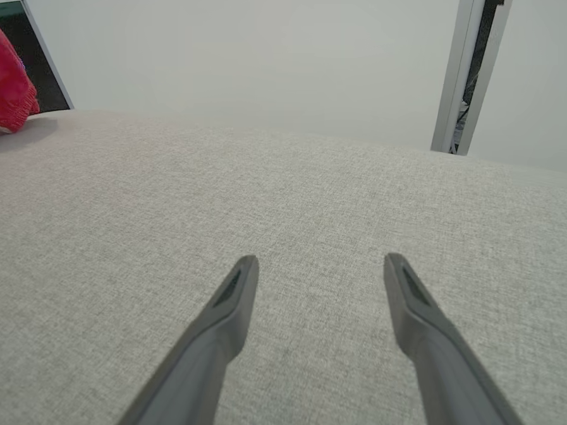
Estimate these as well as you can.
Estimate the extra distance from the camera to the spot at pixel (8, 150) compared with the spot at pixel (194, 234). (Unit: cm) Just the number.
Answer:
17
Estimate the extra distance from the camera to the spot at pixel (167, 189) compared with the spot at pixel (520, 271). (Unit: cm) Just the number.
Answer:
9
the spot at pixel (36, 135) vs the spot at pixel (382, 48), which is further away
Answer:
spot at pixel (382, 48)
